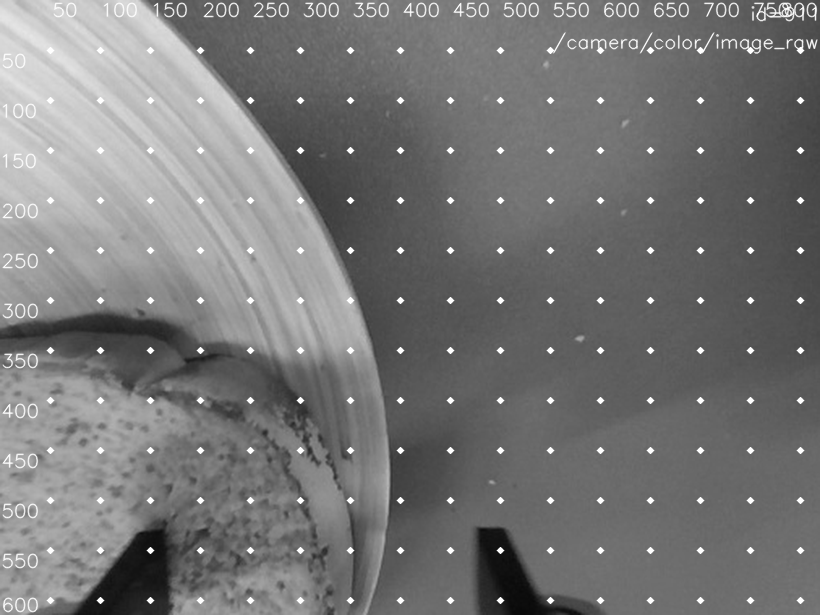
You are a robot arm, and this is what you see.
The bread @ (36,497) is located 7.2 cm from the end effector's fingertips.
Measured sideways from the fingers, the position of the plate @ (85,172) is 4.9 cm to the left.
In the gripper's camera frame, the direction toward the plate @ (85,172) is up.
